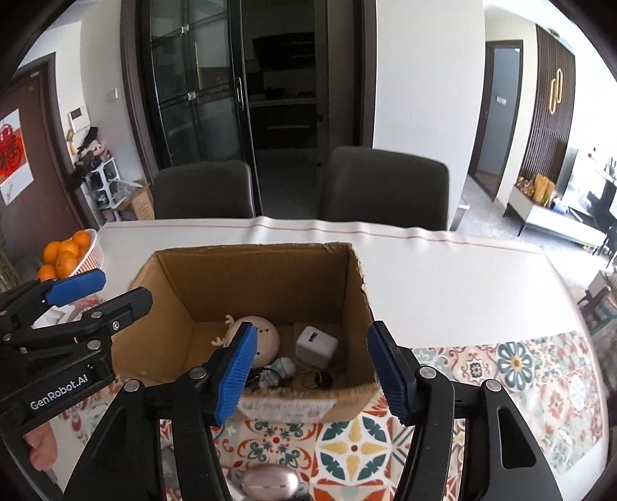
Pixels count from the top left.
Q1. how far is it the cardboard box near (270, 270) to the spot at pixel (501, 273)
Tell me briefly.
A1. Somewhere around 19.2 inches.

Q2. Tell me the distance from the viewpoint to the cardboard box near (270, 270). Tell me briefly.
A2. Maybe 10.2 inches.

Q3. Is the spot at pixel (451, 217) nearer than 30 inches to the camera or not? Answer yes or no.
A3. no

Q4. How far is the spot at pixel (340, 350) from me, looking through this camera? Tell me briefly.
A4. 11.5 inches.

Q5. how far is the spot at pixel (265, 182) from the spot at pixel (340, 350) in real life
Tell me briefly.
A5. I'd say 91.9 inches.

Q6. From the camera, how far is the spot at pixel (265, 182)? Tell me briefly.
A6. That's 92.4 inches.

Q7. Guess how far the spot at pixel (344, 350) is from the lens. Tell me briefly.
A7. Looks like 11.5 inches.

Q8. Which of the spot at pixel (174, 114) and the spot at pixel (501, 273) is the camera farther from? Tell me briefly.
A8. It's the spot at pixel (174, 114).

